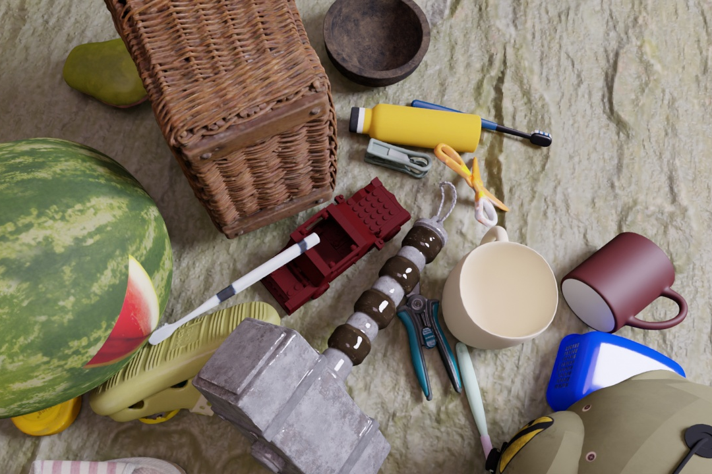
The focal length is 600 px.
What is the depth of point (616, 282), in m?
0.579
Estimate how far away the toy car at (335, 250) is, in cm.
62.8
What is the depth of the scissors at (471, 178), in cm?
64.5
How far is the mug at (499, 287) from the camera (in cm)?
60.2
